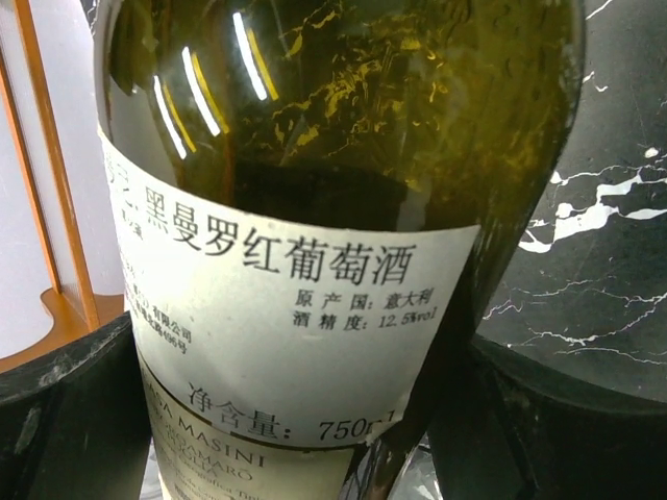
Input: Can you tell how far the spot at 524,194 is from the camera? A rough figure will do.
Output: 7 cm.
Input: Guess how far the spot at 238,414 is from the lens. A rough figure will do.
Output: Estimated at 7 cm.
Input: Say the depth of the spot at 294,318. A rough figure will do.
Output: Looks like 6 cm.
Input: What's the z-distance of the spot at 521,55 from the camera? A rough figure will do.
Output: Approximately 6 cm.
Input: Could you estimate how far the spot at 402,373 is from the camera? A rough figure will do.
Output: About 8 cm.
